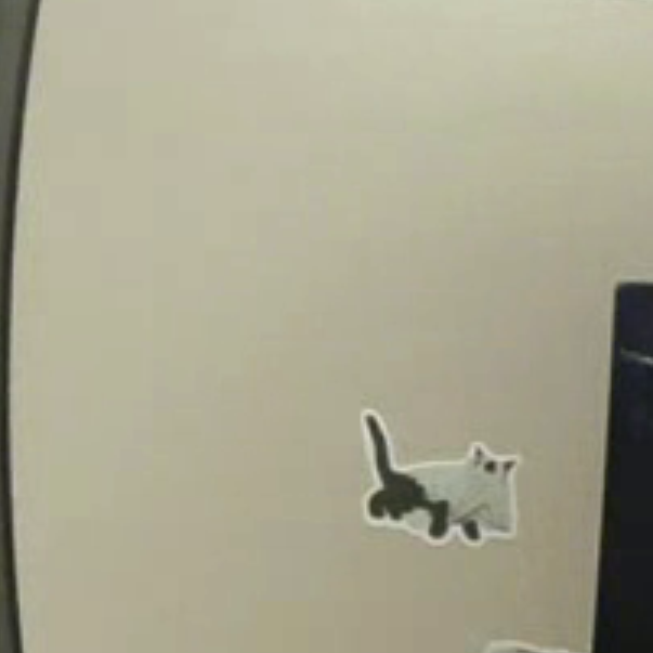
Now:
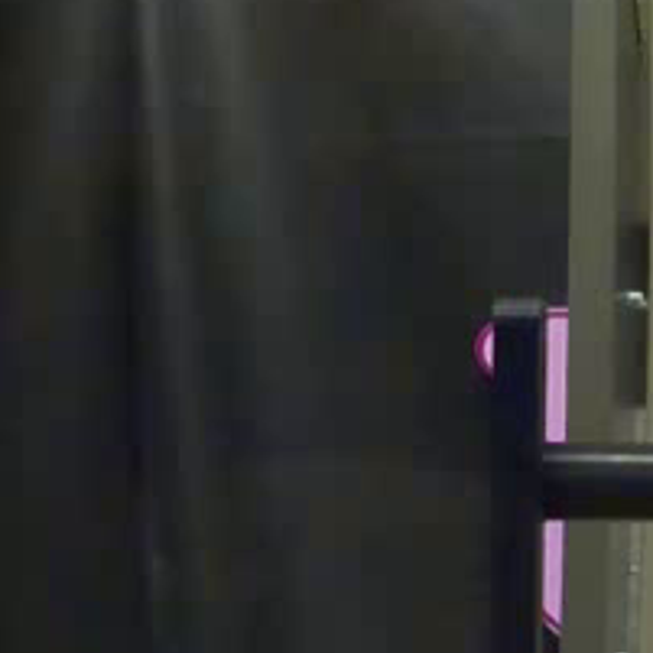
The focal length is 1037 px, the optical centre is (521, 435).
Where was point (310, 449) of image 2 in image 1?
out of view
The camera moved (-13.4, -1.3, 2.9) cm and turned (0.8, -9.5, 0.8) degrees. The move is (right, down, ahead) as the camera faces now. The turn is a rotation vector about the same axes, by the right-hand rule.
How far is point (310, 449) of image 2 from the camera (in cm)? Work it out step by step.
In image 1: out of view, so can't triangulate
Estimated depth ≈ 72.3 cm
